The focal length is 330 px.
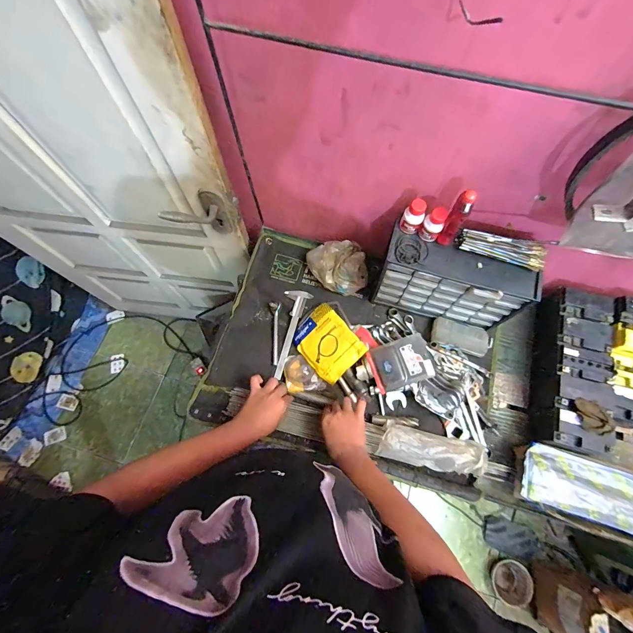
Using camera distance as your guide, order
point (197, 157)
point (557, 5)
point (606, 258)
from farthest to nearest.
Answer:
point (606, 258) > point (197, 157) > point (557, 5)

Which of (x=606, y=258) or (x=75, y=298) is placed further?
(x=75, y=298)

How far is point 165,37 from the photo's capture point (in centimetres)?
42.9

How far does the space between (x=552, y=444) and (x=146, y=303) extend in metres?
1.579

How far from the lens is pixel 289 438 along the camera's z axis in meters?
0.682

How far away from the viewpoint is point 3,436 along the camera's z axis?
53.16 inches

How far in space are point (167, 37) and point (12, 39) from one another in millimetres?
258

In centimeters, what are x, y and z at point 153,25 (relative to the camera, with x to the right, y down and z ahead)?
(-20.4, -36.6, 41.7)

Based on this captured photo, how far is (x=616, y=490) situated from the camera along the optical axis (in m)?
0.621

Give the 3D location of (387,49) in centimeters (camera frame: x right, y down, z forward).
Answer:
(9.6, -35.8, 44.0)

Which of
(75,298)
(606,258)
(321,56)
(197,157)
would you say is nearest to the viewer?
(321,56)

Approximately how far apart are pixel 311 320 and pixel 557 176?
1.766ft

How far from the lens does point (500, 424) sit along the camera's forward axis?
0.718 meters

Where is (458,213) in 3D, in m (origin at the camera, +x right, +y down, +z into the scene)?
(0.249, -0.179, 0.569)

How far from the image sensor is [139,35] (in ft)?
1.406

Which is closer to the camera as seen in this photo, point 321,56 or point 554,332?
point 321,56

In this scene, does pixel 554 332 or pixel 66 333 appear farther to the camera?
pixel 66 333

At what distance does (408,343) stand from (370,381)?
0.122 m

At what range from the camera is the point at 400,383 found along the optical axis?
28.55 inches

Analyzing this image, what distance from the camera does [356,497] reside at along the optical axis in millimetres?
436

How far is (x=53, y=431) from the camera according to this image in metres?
1.400

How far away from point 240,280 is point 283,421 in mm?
361

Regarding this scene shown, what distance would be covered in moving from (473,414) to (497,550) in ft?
3.125
